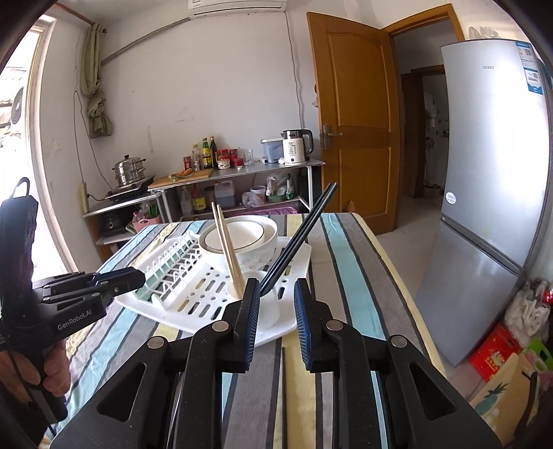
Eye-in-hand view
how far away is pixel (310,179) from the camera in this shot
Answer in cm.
Approximately 142.2 cm
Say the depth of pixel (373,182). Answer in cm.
Approximately 162.6 cm
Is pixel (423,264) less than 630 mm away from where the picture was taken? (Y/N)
N
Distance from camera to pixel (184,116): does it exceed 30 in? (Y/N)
Y
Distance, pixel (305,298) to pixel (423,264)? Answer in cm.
Approximately 177.4 cm
